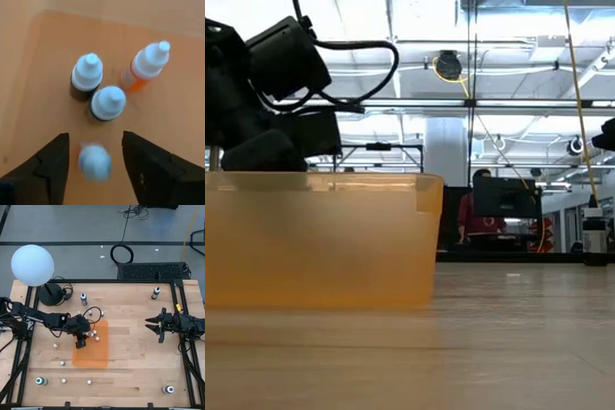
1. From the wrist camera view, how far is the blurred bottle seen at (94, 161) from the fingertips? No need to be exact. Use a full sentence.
The straight-line distance between the gripper tips and the blurred bottle seen at (94, 161) is 2 centimeters.
